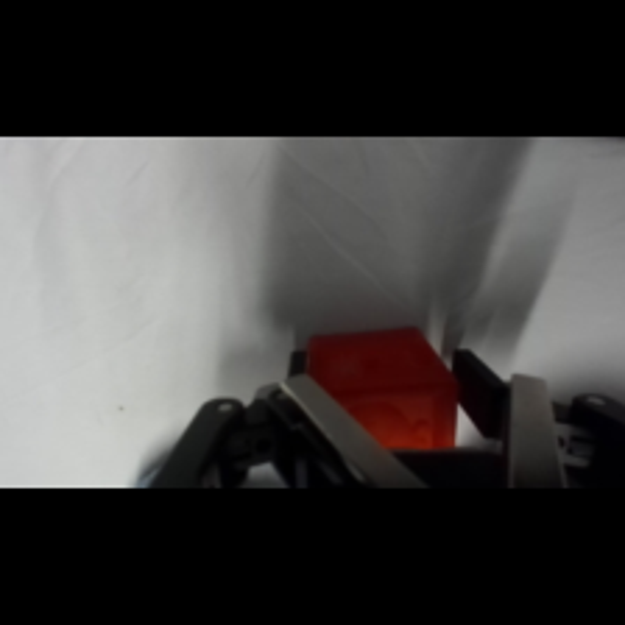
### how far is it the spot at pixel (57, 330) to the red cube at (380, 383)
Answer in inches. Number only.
6.2

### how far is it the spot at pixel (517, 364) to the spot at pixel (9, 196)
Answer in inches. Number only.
9.8

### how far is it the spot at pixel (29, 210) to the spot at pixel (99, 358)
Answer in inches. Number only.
2.9

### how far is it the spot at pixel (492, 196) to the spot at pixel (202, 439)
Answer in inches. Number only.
5.8

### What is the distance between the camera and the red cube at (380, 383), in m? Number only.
0.123

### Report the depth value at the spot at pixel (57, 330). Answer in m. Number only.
0.166

